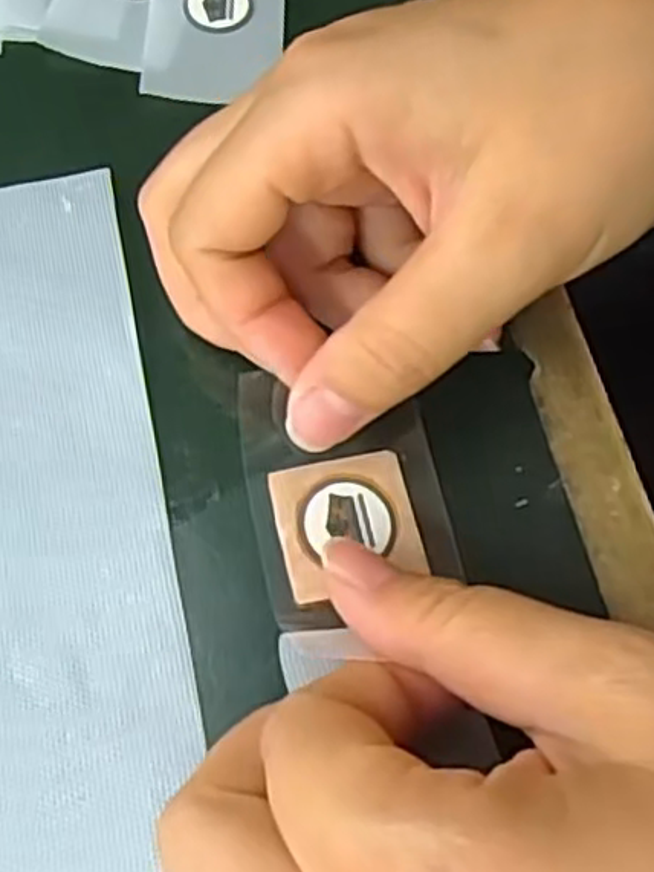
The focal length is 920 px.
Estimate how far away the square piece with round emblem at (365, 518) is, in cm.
19.9
